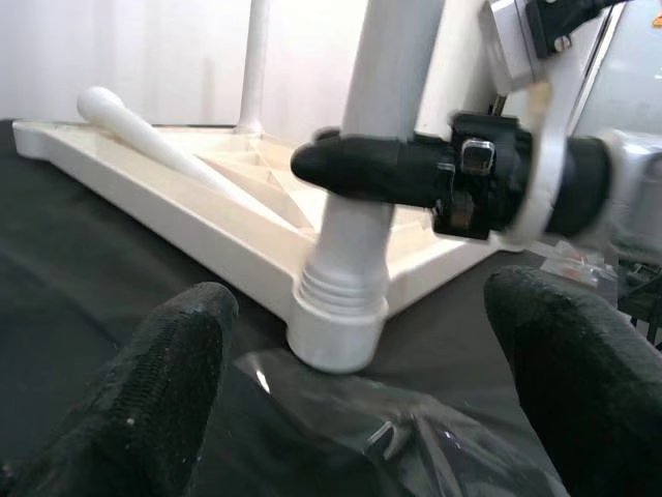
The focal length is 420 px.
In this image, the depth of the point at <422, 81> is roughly 7.5 in.
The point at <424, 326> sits 12.2 in from the camera.
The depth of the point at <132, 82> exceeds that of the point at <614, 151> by 22.9 in.
